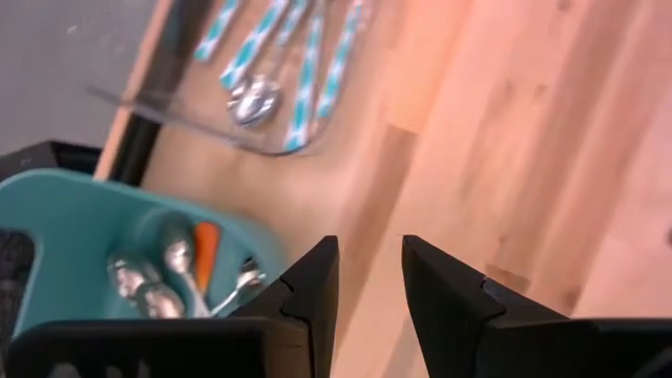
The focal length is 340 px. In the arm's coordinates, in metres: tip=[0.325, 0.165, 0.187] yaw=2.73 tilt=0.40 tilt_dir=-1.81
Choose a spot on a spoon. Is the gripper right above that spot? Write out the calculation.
Spoon: at (250, 276)
Where the gripper would land: (367, 225)
Gap right in the picture ≈ -0.102 m
Gap up in the picture ≈ -0.044 m
Picture right, in the arm's axes = (cos(yaw), sin(yaw)) = (cos(2.73), sin(2.73)) = (-0.916, 0.400)
Picture up, in the arm's axes = (-sin(yaw), cos(yaw)) = (-0.400, -0.916)
Move = gap right × picture right + gap up × picture up = -0.102 × (-0.916, 0.400) + (-0.044) × (-0.400, -0.916) = (0.111, 0.000) m
New position = tip + move = (0.325, 0.165) + (0.111, 0.000) = (0.436, 0.165) m
Length of the move = √(0.111² + 0.000²) = 0.111 m
Lined up (within 0.02 m)? 0.111 ≥ 0.02, so no
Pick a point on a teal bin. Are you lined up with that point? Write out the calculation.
Teal bin: at (87, 218)
Where the gripper would land: (367, 225)
Gap right in the picture ≈ -0.215 m
Gap up in the picture ≈ 0.008 m
Picture right, in the arm's axes = (cos(yaw), sin(yaw)) = (cos(2.73), sin(2.73)) = (-0.916, 0.400)
Picture up, in the arm's axes = (-sin(yaw), cos(yaw)) = (-0.400, -0.916)
Move = gap right × picture right + gap up × picture up = -0.215 × (-0.916, 0.400) + 0.008 × (-0.400, -0.916) = (0.194, -0.093) m
New position = tip + move = (0.325, 0.165) + (0.194, -0.093) = (0.519, 0.072) m
Length of the move = √(0.194² + (-0.093)²) = 0.215 m
Lined up (within 0.02 m)? 0.215 ≥ 0.02, so no
